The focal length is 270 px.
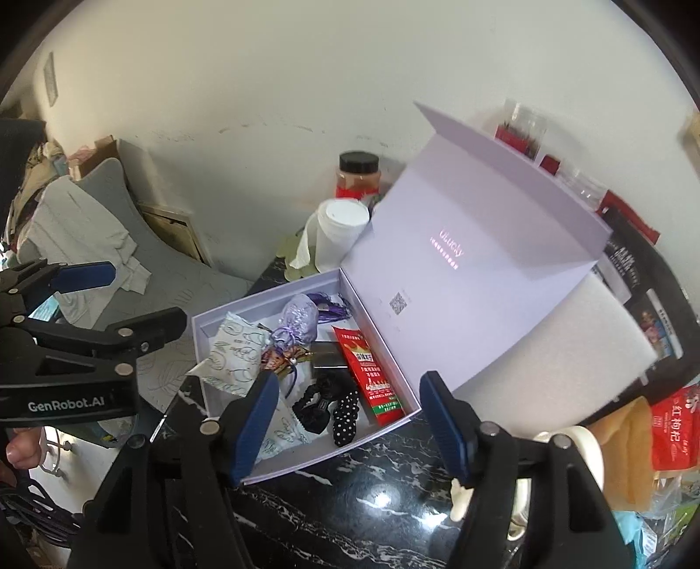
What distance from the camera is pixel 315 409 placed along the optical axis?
31.3 centimetres

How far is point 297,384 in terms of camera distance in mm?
341

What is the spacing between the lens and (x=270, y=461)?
0.272 metres

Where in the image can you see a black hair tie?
[317, 405]
